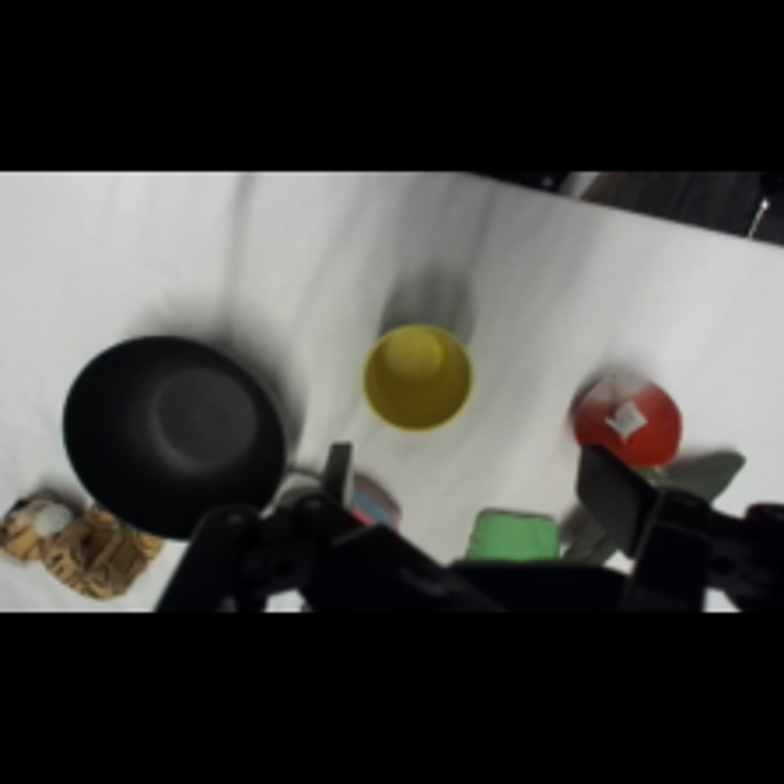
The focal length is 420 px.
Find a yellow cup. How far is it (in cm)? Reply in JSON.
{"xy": [418, 379], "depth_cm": 37.7}
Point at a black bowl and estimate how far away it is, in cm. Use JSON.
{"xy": [176, 432], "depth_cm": 39.3}
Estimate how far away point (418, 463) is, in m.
0.409
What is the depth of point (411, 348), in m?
0.372
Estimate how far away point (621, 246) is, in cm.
35.5
